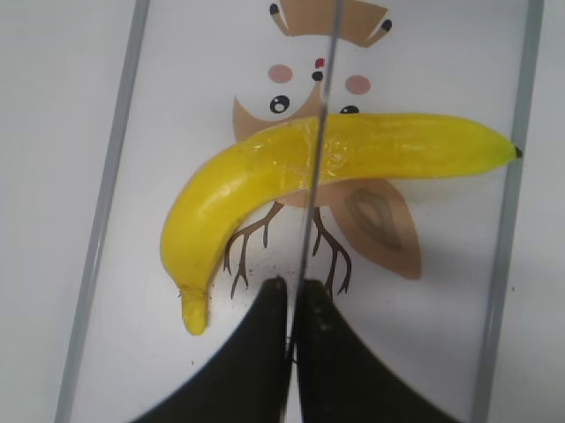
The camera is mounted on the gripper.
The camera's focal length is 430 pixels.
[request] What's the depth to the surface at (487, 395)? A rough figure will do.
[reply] 9 in
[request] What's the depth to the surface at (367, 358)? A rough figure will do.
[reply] 3 in
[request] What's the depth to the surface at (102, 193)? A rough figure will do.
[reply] 9 in
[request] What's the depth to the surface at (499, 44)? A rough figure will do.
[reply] 9 in
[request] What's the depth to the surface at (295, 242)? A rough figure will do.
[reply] 9 in
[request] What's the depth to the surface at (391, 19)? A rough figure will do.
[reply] 9 in
